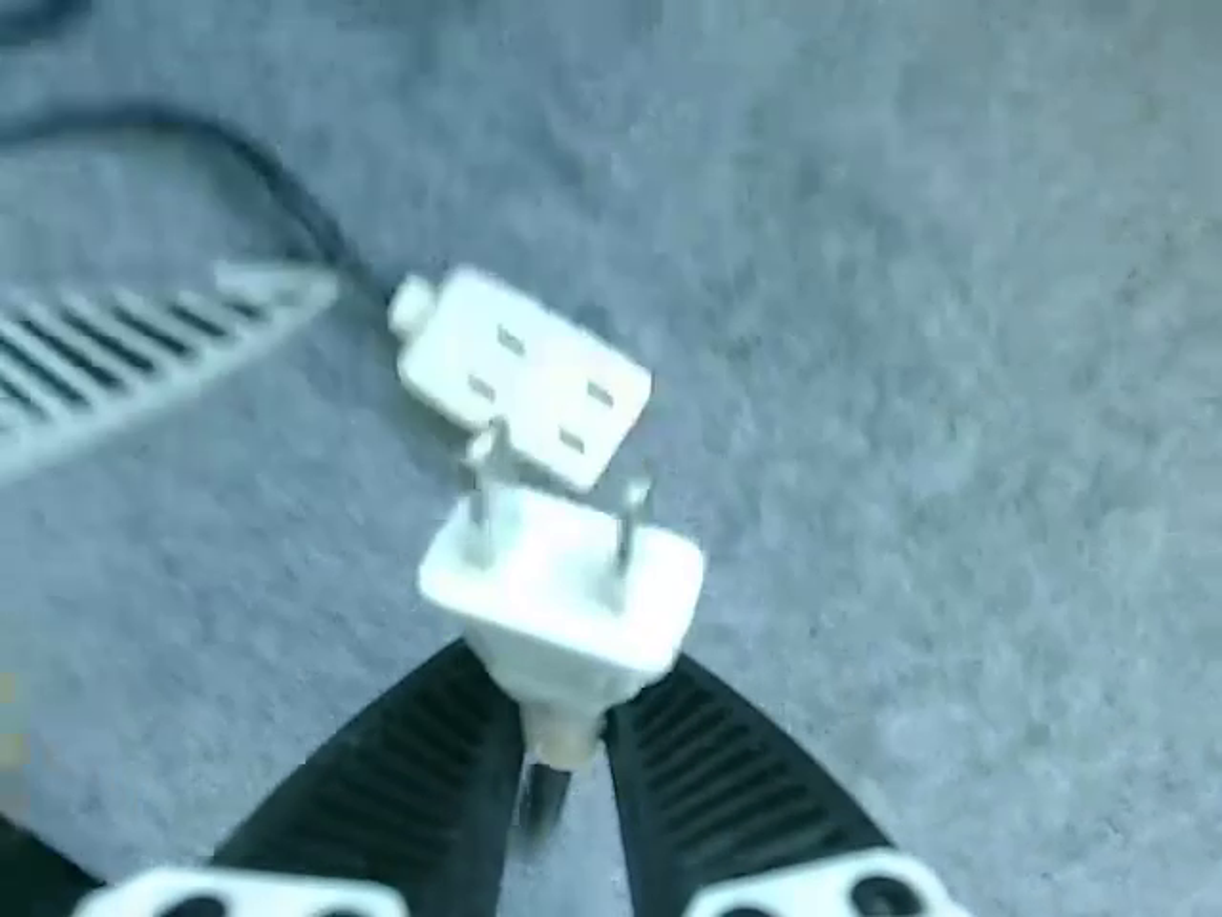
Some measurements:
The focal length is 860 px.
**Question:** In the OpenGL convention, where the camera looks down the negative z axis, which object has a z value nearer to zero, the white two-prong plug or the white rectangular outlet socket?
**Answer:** The white two-prong plug.

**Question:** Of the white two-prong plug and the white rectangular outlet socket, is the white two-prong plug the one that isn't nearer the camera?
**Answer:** No.

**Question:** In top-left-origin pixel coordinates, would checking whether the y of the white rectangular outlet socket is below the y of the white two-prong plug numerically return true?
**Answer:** Yes.

